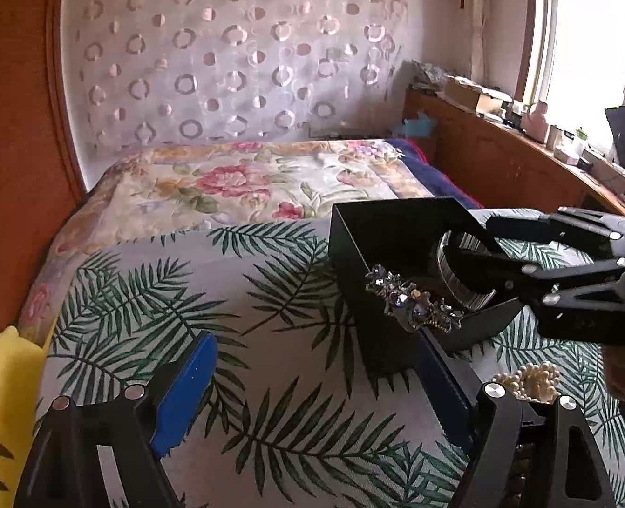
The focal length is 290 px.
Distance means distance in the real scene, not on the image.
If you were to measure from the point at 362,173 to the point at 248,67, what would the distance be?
1.17 metres

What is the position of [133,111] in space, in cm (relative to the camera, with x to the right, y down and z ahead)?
(-118.1, -94.4, 145.3)

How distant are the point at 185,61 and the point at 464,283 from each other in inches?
76.35

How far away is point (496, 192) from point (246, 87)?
5.400 ft

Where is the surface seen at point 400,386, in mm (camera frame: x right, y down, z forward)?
(59, 89, 172)

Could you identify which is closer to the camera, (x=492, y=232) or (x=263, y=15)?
(x=492, y=232)

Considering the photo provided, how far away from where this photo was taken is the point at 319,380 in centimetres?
17.5

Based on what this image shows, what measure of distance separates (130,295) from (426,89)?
7.187ft

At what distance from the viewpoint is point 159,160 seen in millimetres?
1037

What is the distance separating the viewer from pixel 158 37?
1198mm

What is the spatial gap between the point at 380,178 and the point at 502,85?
1.41m

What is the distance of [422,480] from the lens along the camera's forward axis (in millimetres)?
122

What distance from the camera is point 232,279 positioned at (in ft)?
0.78

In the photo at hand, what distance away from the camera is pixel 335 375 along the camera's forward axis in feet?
0.59

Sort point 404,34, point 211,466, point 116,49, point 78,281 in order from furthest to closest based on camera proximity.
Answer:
point 404,34 > point 116,49 > point 78,281 > point 211,466

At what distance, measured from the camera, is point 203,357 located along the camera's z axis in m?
0.09

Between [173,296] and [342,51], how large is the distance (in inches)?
77.69

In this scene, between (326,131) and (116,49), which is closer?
(116,49)

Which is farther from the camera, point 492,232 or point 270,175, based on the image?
point 270,175

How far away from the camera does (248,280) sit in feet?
0.78

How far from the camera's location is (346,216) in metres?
0.23

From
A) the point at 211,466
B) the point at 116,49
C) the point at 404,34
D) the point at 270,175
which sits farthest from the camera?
the point at 404,34

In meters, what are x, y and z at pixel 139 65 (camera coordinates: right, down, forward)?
(-1.099, -1.193, 1.272)
